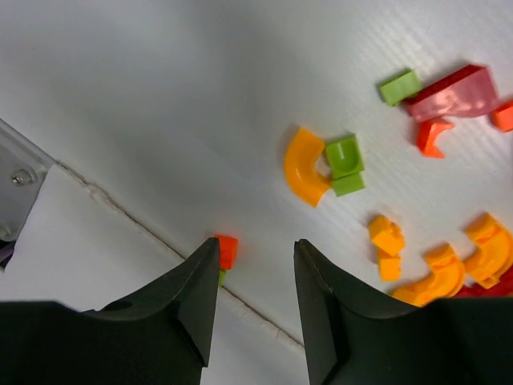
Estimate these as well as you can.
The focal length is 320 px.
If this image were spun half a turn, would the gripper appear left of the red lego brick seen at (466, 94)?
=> No.
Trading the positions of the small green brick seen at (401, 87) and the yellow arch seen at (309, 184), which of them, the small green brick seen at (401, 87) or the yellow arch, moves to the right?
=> The yellow arch.
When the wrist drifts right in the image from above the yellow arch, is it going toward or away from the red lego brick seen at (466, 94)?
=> Toward.
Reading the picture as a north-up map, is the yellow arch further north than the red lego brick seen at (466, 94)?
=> No.
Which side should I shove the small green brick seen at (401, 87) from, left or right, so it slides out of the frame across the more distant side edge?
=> Right.
